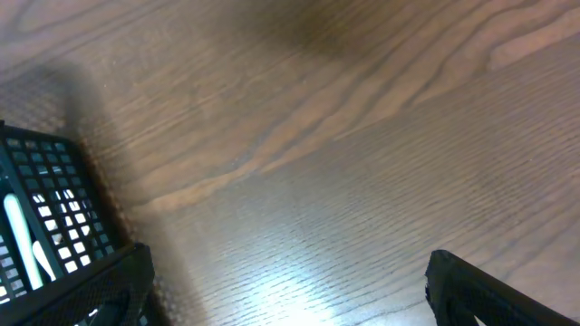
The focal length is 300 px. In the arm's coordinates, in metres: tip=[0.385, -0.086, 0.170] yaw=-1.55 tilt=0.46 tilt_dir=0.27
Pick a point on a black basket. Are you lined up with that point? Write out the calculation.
Black basket: at (45, 177)
Where the gripper would land: (311, 201)
Gap right in the picture ≈ -0.218 m
Gap up in the picture ≈ 0.022 m
Picture right, in the arm's axes = (cos(yaw), sin(yaw)) = (cos(-1.55), sin(-1.55)) = (0.021, -1.000)
Picture up, in the arm's axes = (-sin(yaw), cos(yaw)) = (1.000, 0.021)
Move = gap right * picture right + gap up * picture up = -0.218 * (0.021, -1.000) + 0.022 * (1.000, 0.021) = (0.017, 0.218) m
Target = tip + move = (0.385, -0.086) + (0.017, 0.218) = (0.402, 0.132) m
Distance to move = sqrt(0.017^2 + 0.218^2) = 0.219 m
Lined up (within 0.02 m)? 0.219 >= 0.02, so no
